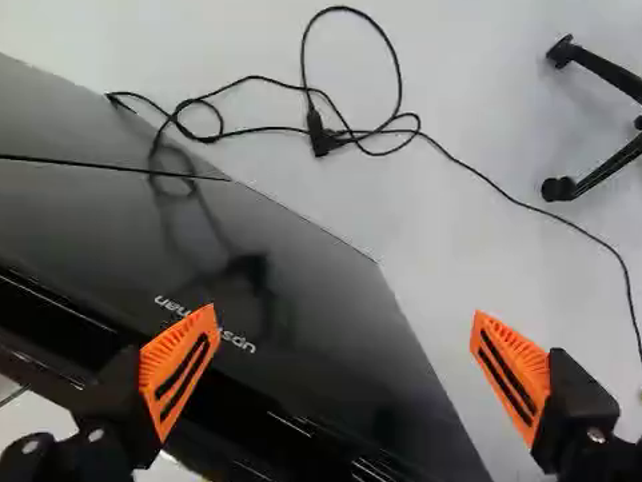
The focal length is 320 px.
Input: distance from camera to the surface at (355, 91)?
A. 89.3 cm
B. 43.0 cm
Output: A. 89.3 cm
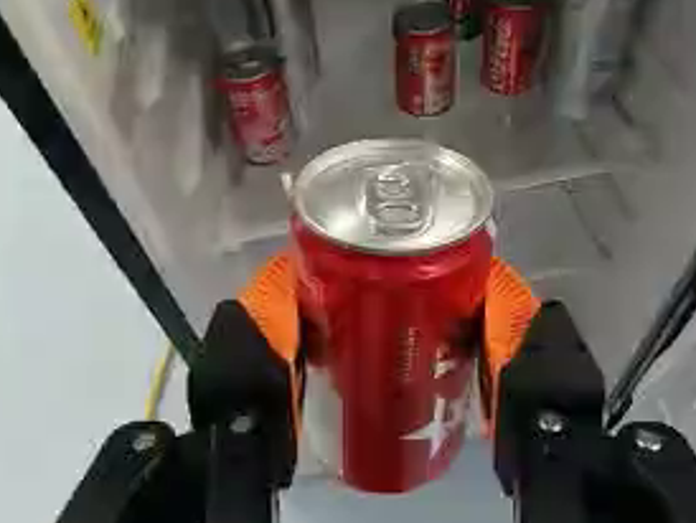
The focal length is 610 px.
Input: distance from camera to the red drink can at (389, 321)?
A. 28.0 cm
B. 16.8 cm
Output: B. 16.8 cm
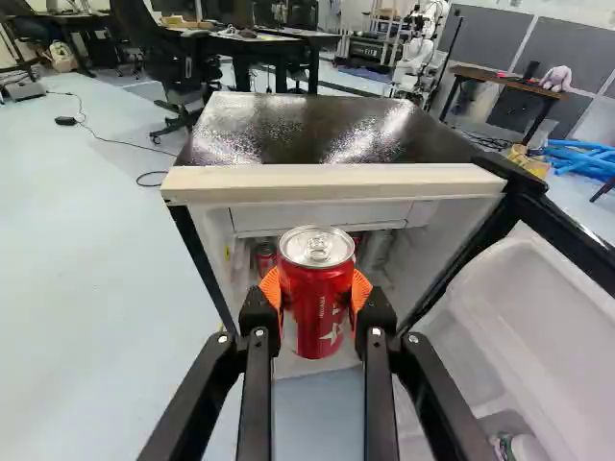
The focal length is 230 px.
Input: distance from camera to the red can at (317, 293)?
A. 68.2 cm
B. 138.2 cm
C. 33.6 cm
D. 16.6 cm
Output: D. 16.6 cm
